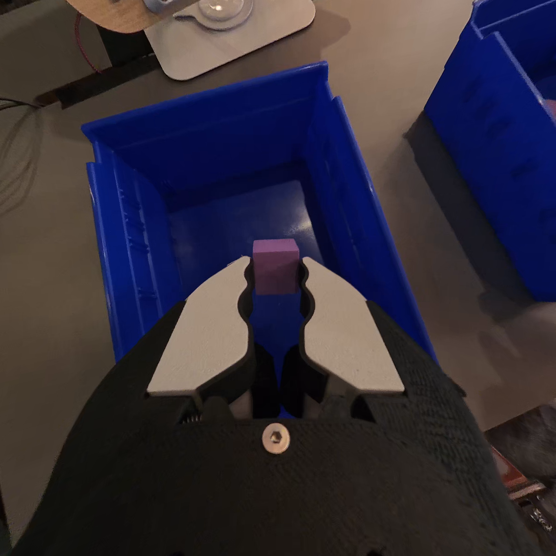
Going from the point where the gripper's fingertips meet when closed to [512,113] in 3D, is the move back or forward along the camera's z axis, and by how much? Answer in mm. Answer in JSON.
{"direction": "forward", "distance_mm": 60}

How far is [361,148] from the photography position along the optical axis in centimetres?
29.3

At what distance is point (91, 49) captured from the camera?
32.8 centimetres

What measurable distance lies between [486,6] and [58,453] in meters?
0.60

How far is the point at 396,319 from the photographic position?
184 millimetres

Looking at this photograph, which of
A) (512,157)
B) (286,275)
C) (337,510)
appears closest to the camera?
(337,510)

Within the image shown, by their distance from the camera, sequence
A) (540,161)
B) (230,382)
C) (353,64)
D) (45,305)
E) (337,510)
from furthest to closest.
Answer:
(353,64) → (45,305) → (540,161) → (230,382) → (337,510)

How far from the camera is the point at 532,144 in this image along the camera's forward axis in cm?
19.9

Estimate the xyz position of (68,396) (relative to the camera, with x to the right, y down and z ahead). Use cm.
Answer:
(-23.2, 13.1, 25.9)

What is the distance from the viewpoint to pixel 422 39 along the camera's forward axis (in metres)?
0.31

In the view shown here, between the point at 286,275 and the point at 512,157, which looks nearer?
the point at 286,275

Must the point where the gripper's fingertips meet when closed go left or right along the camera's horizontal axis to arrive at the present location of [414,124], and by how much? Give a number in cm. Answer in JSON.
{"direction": "right", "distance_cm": 17.3}

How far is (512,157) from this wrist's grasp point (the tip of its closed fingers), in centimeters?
25.5

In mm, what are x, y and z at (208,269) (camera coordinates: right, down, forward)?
(-82, -10, 275)

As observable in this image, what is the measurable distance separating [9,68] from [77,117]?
0.14 metres

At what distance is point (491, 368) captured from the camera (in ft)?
0.82

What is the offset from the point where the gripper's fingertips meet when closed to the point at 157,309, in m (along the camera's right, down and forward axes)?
(-0.111, 0.039, 0.074)

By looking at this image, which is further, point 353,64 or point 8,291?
point 353,64

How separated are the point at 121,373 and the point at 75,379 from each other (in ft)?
0.92

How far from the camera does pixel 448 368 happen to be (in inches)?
9.87

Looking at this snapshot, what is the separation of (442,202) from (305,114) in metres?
0.19

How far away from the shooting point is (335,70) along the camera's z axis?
0.31 metres

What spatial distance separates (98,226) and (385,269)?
224mm

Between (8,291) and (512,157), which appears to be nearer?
(512,157)

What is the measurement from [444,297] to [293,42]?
386 mm

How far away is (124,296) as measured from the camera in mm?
182

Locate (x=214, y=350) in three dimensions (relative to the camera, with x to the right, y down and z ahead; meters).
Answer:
(-0.020, 0.023, 0.073)
